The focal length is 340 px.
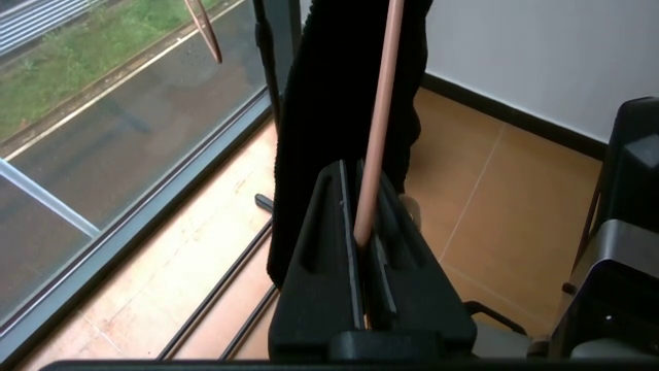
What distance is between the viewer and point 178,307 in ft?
3.934

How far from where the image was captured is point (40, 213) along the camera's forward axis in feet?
3.460

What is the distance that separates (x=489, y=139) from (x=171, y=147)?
55.98 inches

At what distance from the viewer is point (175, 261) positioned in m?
1.303

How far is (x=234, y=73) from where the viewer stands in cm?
148.1

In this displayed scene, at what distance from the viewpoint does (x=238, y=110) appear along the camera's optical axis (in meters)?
1.614

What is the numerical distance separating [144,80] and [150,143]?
0.827 ft

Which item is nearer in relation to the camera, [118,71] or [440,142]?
[118,71]

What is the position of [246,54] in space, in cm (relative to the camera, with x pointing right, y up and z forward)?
(-34.8, 57.2, 149.2)

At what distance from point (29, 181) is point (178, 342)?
67.8 centimetres

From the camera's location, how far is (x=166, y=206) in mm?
1374

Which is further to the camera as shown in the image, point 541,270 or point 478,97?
point 478,97

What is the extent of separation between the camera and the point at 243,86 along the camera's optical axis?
61.95 inches

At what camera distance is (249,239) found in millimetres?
1353

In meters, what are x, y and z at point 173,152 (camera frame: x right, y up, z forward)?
(-0.632, 0.127, 1.398)

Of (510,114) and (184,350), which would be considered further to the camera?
(510,114)

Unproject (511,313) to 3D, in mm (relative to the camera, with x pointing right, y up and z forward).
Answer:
(614, -433, 1084)

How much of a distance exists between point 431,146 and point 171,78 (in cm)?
112.8

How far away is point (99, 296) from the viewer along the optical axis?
4.028ft

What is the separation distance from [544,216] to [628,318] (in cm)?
114.6

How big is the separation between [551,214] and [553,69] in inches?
22.78
